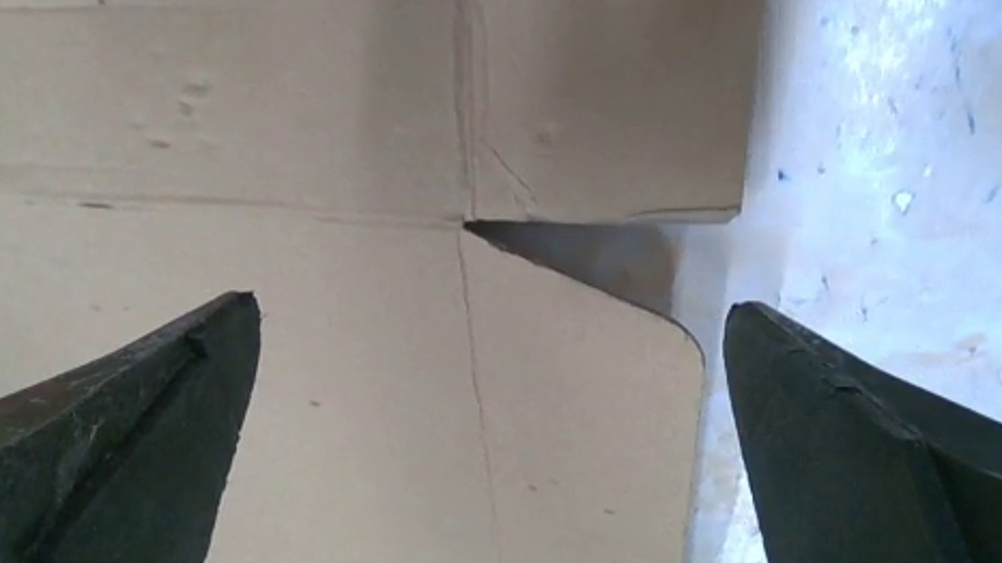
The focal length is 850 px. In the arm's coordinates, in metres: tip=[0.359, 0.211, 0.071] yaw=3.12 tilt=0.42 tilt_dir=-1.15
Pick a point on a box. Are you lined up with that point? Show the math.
Box: pixel (140, 78)
Going straight down, the gripper lands at: (528, 192)
Error right in the image: about -0.093 m
Error up in the image: about 0.021 m
Image right, in the arm's axes = (cos(yaw), sin(yaw)) = (cos(3.12), sin(3.12)) = (-1.000, 0.022)
Image up, in the arm's axes = (-sin(yaw), cos(yaw)) = (-0.022, -1.000)
Move = error right * image right + error up * image up = -0.093 * (-1.000, 0.022) + 0.021 * (-0.022, -1.000) = (0.093, -0.023) m
Goal = tip + move = (0.359, 0.211) + (0.093, -0.023) = (0.452, 0.188) m
Length of the move = sqrt(0.093^2 + (-0.023)^2) = 0.096 m
Lined up (within 0.02 m)? 0.096 >= 0.02, so no
